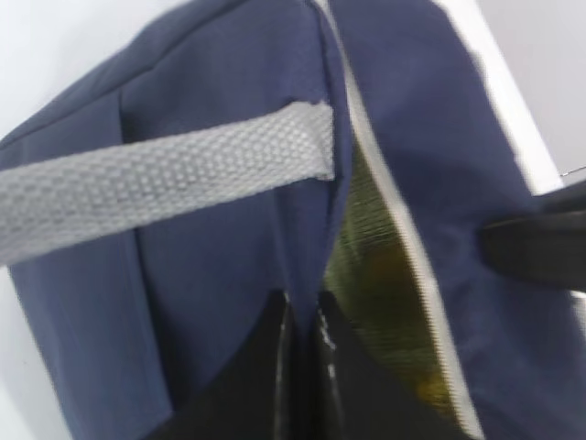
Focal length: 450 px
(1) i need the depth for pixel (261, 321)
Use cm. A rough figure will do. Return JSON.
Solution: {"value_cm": 10}
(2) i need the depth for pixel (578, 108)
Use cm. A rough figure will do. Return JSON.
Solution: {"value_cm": 83}
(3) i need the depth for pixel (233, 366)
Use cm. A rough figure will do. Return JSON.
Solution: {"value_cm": 8}
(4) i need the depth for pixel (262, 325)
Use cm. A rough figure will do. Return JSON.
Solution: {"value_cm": 10}
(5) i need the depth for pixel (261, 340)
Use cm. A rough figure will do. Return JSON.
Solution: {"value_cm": 9}
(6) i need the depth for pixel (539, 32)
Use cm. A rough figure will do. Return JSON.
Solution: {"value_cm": 85}
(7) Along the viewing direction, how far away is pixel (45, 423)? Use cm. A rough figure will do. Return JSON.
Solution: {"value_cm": 25}
